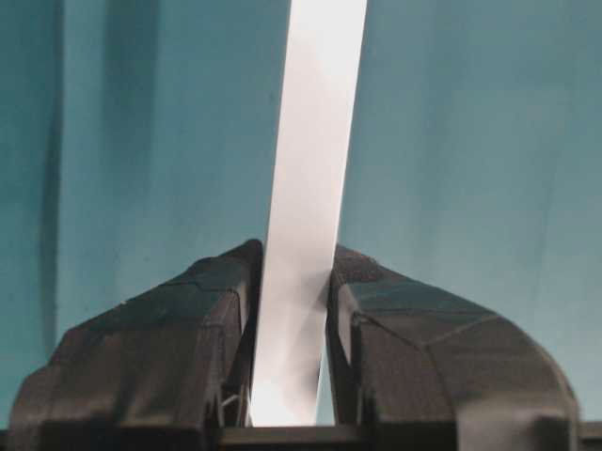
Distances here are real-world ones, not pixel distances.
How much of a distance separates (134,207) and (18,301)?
0.107 metres

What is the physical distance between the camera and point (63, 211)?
1.342 feet

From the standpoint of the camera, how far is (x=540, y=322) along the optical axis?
1.408 feet

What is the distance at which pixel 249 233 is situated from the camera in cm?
41.4

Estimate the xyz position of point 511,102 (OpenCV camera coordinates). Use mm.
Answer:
(150, -80, 404)

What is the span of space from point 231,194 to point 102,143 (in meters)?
0.093

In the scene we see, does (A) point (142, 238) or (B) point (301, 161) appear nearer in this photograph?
(B) point (301, 161)

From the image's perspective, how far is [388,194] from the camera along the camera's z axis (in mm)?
413

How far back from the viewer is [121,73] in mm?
395

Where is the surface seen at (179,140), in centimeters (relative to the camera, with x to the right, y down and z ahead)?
(-7.5, -5.5, 40.3)

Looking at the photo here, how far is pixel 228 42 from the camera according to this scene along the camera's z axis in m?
0.394

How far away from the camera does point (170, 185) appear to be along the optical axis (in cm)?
40.8

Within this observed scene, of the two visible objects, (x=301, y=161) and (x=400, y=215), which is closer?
(x=301, y=161)

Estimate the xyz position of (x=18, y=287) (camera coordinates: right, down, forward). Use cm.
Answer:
(-19.0, 4.6, 41.7)

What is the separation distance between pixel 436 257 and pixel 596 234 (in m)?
0.114

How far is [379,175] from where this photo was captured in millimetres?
411

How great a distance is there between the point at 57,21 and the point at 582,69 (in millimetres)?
350

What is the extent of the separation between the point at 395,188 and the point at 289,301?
295 mm

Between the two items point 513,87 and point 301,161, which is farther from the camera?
point 513,87

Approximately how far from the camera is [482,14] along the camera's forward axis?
0.394 meters

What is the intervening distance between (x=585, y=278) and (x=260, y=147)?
24.9 cm
